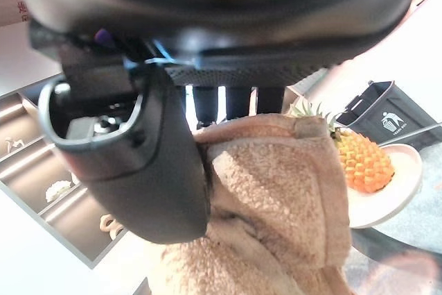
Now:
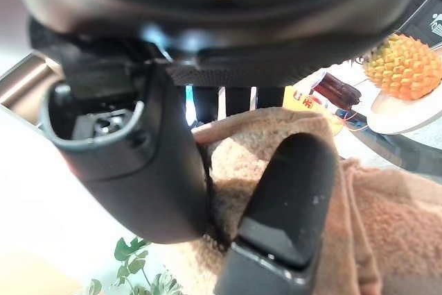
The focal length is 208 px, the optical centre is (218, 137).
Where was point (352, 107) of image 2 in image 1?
hidden
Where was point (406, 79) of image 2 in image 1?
[358, 173]
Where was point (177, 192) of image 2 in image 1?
on the gripper
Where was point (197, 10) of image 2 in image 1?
on the gripper
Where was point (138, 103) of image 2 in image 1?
moved
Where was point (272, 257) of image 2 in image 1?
out of view
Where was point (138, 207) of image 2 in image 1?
on the gripper
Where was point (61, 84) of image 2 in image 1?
on the gripper
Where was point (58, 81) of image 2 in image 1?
on the gripper
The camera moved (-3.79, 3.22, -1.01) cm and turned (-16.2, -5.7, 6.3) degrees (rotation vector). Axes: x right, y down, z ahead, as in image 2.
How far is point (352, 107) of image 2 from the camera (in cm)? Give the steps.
Same point in image 1: hidden, so can't triangulate
Depth by eye ≈ 59.8 cm
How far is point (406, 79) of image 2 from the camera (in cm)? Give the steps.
Same point in image 1: (358, 173)
Lens distortion: small
With the camera's turn undone = (358, 173) rotated by (16.2, 5.7, -6.3) degrees = (391, 96)
Disparity in y = 96 − 79 = 17 px
Pixels from centre = 96 − 137 = -41 px
Depth = (focal length × move down − pixels from centre × move ahead) / disparity = (208 × 3.22 − (-41) × (-1.01)) / 17 = (669.76 − 41.41) / 17 = 628.35 / 17 = 37.0 cm
